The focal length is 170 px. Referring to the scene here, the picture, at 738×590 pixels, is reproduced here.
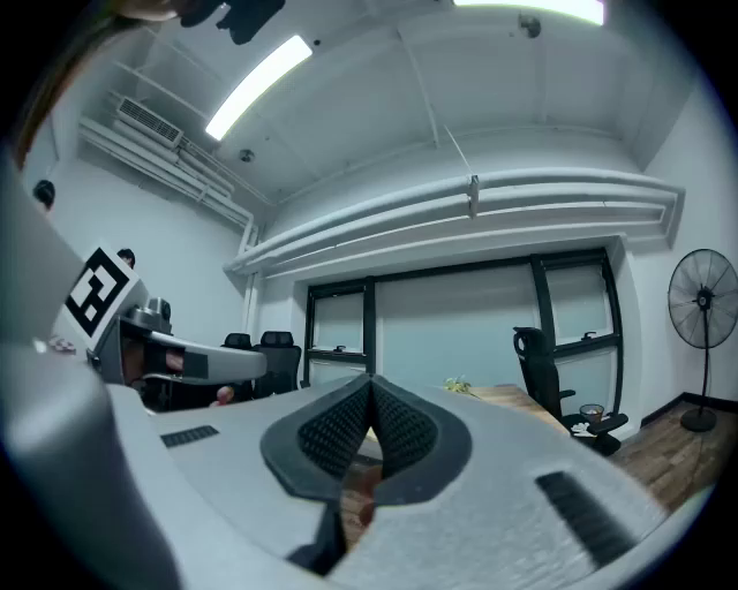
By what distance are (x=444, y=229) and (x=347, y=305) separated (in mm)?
1340

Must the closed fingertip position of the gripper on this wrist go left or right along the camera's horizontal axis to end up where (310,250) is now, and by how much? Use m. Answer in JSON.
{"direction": "left", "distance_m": 0.613}

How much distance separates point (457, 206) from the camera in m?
1.080

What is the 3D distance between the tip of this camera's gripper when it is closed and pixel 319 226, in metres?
1.409

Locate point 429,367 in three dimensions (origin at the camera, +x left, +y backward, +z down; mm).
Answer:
(-554, -1532, 728)

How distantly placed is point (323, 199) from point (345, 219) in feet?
3.742

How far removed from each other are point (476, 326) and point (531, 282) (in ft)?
2.178

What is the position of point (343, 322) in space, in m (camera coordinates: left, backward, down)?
(0.339, -2.049, 0.377)

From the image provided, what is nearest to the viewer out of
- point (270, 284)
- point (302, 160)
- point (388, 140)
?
point (388, 140)

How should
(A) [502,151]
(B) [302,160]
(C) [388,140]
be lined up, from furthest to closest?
(B) [302,160] > (C) [388,140] > (A) [502,151]

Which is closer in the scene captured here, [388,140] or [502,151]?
[502,151]

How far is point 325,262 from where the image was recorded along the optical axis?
76.60 inches

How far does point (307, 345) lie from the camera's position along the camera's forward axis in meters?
2.116

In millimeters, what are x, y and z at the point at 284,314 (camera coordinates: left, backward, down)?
(1093, -2040, 293)

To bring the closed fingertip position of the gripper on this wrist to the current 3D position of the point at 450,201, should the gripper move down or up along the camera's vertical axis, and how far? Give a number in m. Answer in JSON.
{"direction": "up", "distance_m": 0.678}

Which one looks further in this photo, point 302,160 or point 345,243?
point 302,160

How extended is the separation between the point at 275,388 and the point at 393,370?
1217 millimetres

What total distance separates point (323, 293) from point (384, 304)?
0.832 metres

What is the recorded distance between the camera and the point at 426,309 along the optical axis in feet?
5.502

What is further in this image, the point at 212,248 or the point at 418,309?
the point at 212,248

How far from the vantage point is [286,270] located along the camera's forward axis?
2.245 meters

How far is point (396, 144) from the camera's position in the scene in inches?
66.41

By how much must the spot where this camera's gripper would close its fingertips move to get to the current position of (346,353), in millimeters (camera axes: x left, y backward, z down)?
(273, -1784, 655)

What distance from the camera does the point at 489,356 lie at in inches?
51.63

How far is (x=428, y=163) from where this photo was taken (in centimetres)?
152.7

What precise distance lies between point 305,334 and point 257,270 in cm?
111.3

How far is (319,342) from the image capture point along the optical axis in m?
2.143
